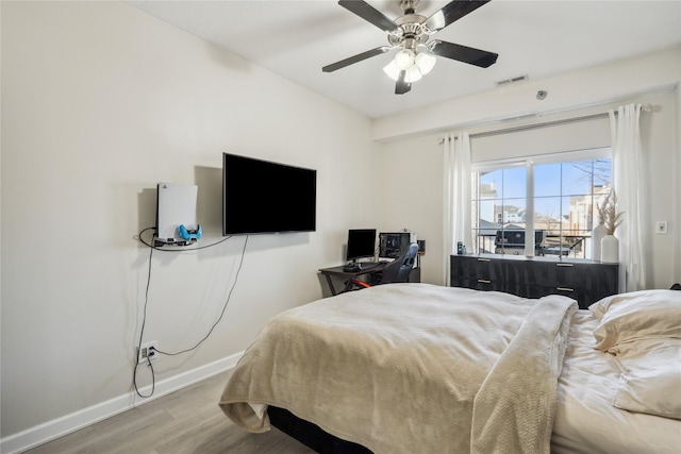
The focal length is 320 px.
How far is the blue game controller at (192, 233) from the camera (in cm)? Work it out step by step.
Endpoints: (178, 232), (202, 232)
Real size ≈ 17.5 cm
Size in the image = 202 − 178 = 24 px
Distance from the camera = focal length × real size ÷ size in the image = 320 × 17.5 ÷ 24 = 233.3 cm
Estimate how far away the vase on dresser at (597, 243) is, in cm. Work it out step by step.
Endpoints: (600, 224), (593, 259)
Real size ≈ 36.2 cm
Size in the image = √((600 − 593)² + (259 − 224)²) = 36 px
Distance from the camera = focal length × real size ÷ size in the image = 320 × 36.2 ÷ 36 = 321.8 cm
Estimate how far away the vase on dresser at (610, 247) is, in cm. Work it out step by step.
Endpoints: (610, 234), (609, 263)
Real size ≈ 26.8 cm
Size in the image = √((610 − 609)² + (263 − 234)²) = 29 px
Distance from the camera = focal length × real size ÷ size in the image = 320 × 26.8 ÷ 29 = 295.7 cm
